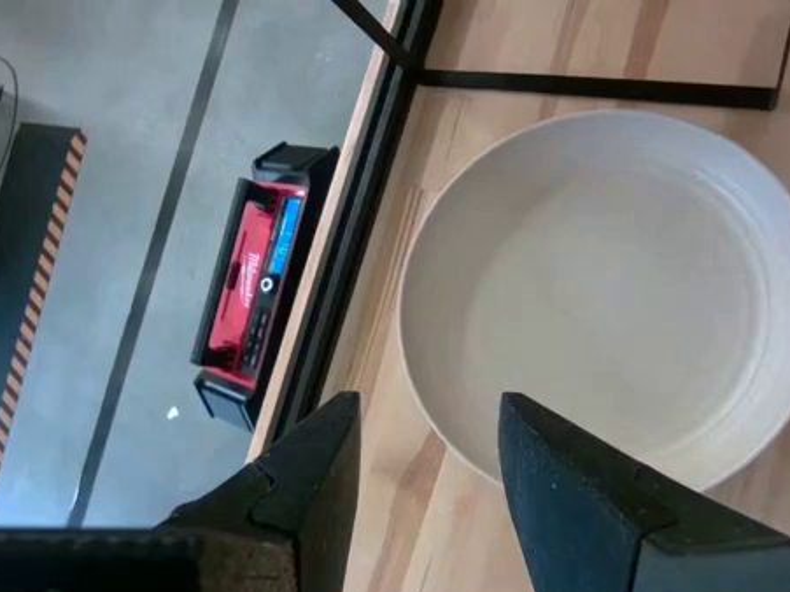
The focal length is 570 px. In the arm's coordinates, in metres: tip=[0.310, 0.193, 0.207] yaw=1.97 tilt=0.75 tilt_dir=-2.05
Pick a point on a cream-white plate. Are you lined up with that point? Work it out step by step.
Cream-white plate: at (613, 288)
Where the gripper would land, going straight down: (623, 430)
Offset right in the picture ~ 0.003 m
Offset up in the picture ~ 0.074 m
Picture right, in the arm's axes = (cos(yaw), sin(yaw)) = (cos(1.97), sin(1.97)) = (-0.389, 0.921)
Picture up, in the arm's axes = (-sin(yaw), cos(yaw)) = (-0.921, -0.389)
Move = offset right * picture right + offset up * picture up = 0.003 * (-0.389, 0.921) + 0.074 * (-0.921, -0.389) = (-0.069, -0.026) m
New position = tip + move = (0.310, 0.193) + (-0.069, -0.026) = (0.241, 0.167) m
Length of the move = sqrt((-0.069)**2 + (-0.026)**2) = 0.074 m
Lined up (within 0.02 m)? 0.074 >= 0.02, so no
